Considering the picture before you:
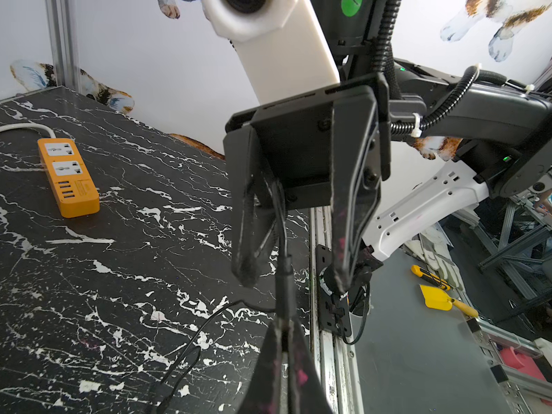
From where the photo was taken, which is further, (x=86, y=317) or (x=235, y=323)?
(x=235, y=323)

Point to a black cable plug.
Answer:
[284, 283]

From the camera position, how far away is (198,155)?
633 millimetres

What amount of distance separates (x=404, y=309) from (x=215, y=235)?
49.0 centimetres

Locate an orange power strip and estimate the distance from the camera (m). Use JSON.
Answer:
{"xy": [69, 175], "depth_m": 0.402}

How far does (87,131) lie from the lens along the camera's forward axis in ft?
1.73

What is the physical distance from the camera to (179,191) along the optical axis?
1.703 feet

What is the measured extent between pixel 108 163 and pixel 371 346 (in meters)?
0.64

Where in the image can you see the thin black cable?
[198, 353]

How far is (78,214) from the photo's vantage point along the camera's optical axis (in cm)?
39.2

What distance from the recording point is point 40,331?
0.941 feet

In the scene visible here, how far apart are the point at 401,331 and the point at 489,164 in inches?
14.93

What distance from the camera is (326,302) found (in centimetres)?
47.2

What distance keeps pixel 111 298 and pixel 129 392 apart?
0.382ft

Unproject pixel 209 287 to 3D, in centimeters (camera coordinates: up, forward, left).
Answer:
(-12.9, 40.4, 11.3)

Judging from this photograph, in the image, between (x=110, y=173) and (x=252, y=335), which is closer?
(x=252, y=335)

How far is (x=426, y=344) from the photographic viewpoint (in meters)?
0.53

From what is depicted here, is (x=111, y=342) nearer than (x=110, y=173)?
Yes

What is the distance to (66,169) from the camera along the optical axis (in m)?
0.41

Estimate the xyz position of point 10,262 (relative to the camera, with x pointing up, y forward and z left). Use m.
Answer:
(-0.067, 0.318, 0.345)
